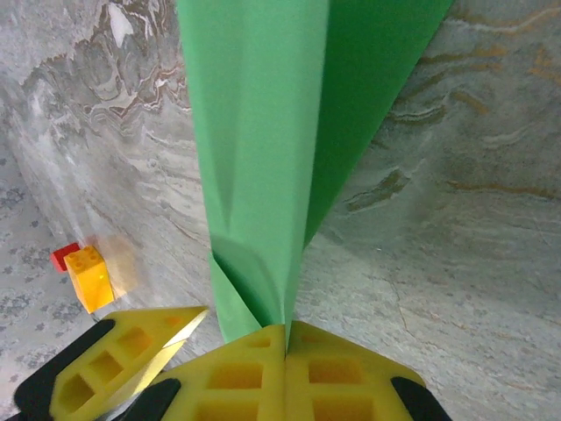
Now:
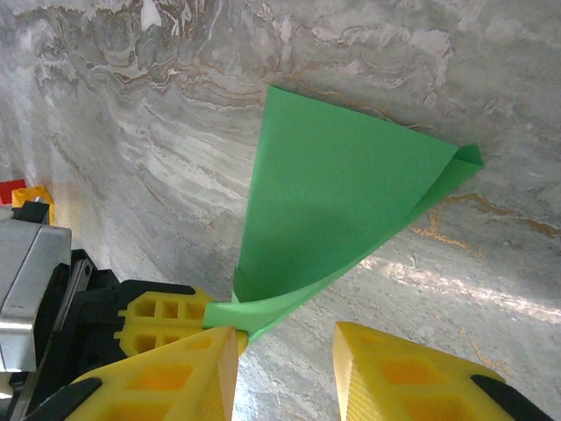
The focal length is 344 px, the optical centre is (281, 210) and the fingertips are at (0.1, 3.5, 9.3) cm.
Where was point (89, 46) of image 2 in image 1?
[81, 89]
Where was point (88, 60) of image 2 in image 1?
[85, 104]
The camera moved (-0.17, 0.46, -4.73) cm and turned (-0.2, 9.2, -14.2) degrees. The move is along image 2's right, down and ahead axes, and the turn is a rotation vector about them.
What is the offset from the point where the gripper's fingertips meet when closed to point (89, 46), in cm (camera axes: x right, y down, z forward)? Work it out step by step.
Match in image 1: (81, 89)
Lens distortion: small
Corrected for the turn = (81, 89) rotated by (0.2, -9.2, 14.2) degrees = (41, 17)
Disparity in x = 41 − 89 = -48 px
Pixels from centre = 41 − 281 = -240 px
Depth = (focal length × move right − pixels from centre × move ahead) / disparity = (344 × (-0.17) − (-240) × (-4.73)) / (-48) = (-58.48 − 1135.2) / (-48) = -1193.68 / (-48) = 24.9 cm
Right of the camera ≈ -14.1 cm
Down from the camera ≈ -12.1 cm
From the fingertips = (right, down, depth) − fingertips = (-14.1, -12.1, 24.9) − (0.1, 3.5, 9.3) = (-14.2, -15.6, 15.6) cm
Is that point where the fingertips would close? no
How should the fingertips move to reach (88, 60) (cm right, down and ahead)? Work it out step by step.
Match in image 1: (85, 104)
Lens distortion: small
Corrected for the turn = (85, 104) rotated by (0.2, -9.2, 14.2) degrees = (42, 34)
Disparity in x = 42 − 88 = -46 px
Pixels from centre = 42 − 281 = -239 px
Depth = (focal length × move right − pixels from centre × move ahead) / disparity = (344 × (-0.17) − (-239) × (-4.73)) / (-46) = (-58.48 − 1130.47) / (-46) = -1188.95 / (-46) = 25.8 cm
Right of the camera ≈ -14.6 cm
Down from the camera ≈ -11.5 cm
From the fingertips = (right, down, depth) − fingertips = (-14.6, -11.5, 25.8) − (0.1, 3.5, 9.3) = (-14.7, -15.0, 16.5) cm
Is that point where the fingertips would close? no
